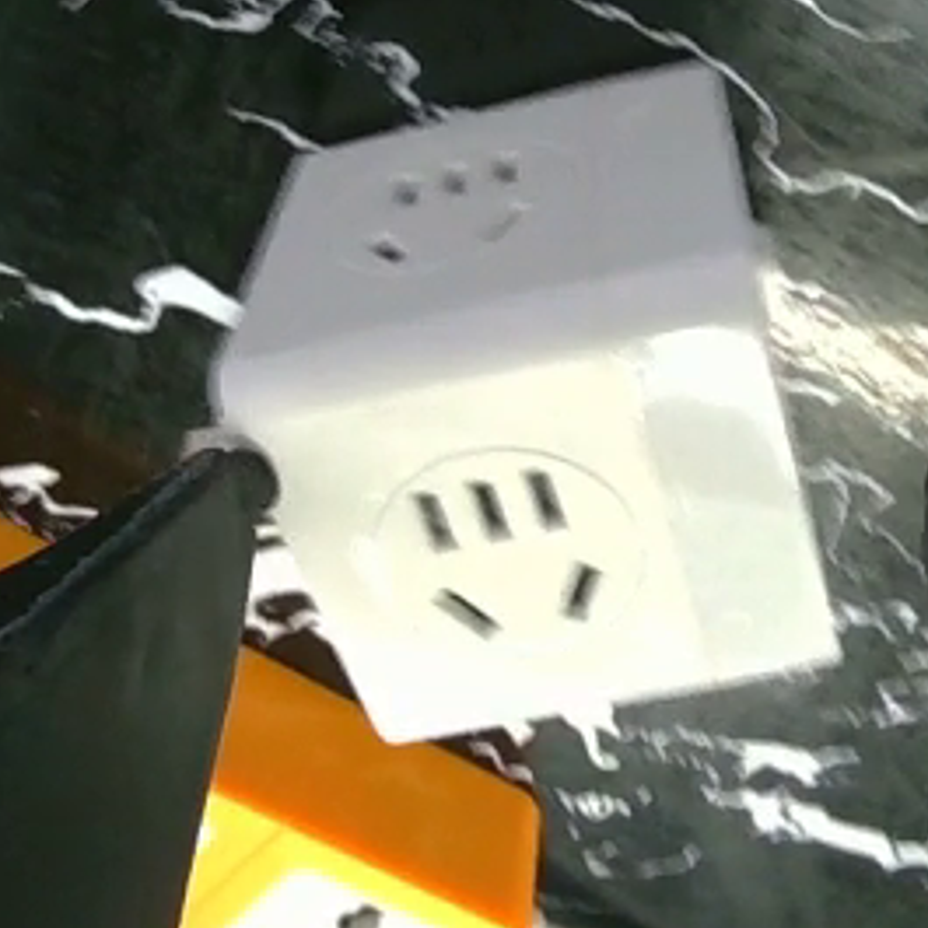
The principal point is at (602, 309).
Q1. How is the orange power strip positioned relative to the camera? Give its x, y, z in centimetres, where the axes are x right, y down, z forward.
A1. (-4.2, 10.3, 23.5)

